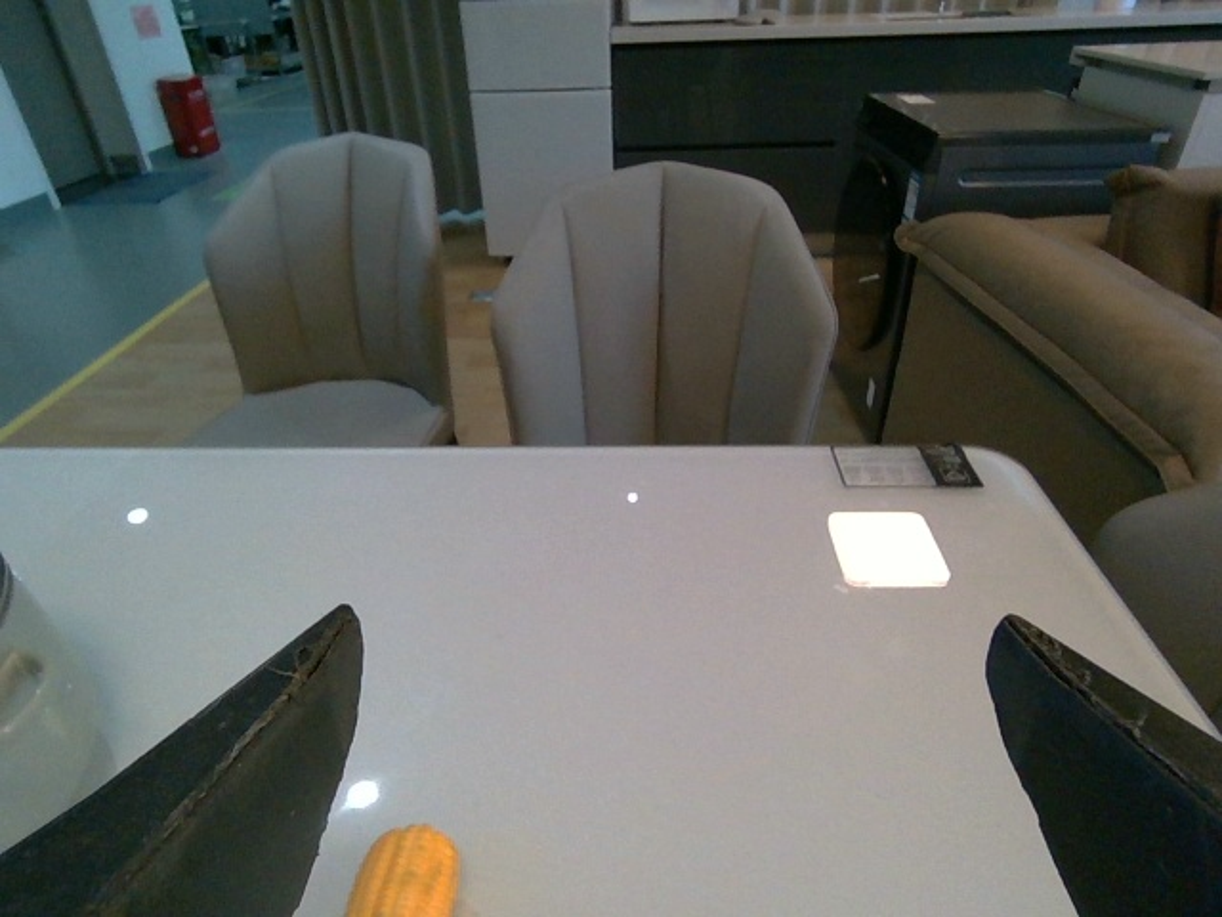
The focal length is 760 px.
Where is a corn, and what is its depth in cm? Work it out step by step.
Location: (409, 870)
Endpoints: (359, 871), (457, 871)
Span in the image = 457 - 359 = 98 px
True span: about 4.9 cm
Distance from the camera = focal length * true span / span in the image = 760 * 4.9 / 98 = 38.0 cm
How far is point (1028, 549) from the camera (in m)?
0.675
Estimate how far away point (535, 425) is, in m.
1.048
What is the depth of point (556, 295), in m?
1.022
